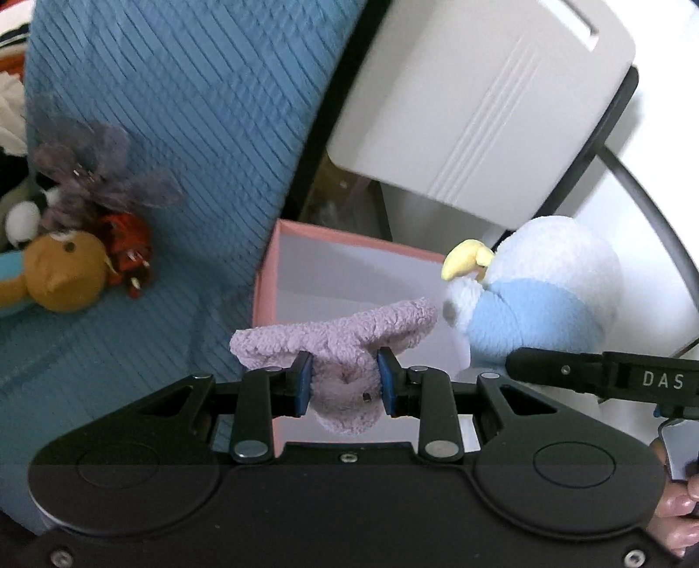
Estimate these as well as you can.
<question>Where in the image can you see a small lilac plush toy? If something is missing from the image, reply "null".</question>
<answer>(341, 345)</answer>
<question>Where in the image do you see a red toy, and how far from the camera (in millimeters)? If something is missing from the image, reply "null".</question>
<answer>(127, 249), 327 millimeters</answer>
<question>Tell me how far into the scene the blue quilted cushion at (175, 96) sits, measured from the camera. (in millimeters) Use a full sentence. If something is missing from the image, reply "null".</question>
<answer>The blue quilted cushion at (175, 96) is at a depth of 251 millimeters.</answer>
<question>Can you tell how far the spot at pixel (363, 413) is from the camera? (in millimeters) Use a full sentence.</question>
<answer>The range from the camera to the spot at pixel (363, 413) is 125 millimeters.</answer>
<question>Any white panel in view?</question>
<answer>Yes.</answer>
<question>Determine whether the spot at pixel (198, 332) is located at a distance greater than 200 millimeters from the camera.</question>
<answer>Yes.</answer>
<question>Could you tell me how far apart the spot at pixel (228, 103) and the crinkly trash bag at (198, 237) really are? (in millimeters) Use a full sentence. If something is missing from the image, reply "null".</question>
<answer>null</answer>
